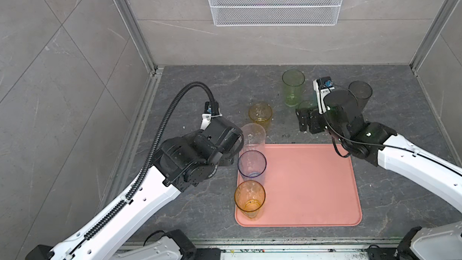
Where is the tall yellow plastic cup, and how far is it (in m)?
(250, 198), 0.837 m
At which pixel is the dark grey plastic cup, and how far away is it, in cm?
(360, 95), 94.2 cm
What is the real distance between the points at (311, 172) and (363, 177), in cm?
17.0
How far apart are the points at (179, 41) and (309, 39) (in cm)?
55.5
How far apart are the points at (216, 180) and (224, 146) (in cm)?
42.2
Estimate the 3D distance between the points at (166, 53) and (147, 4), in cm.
23.9
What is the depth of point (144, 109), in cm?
111.0
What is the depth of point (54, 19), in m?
0.722
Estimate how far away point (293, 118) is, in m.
1.066
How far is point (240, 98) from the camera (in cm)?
113.2
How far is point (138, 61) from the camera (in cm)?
119.3
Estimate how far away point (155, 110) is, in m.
1.087
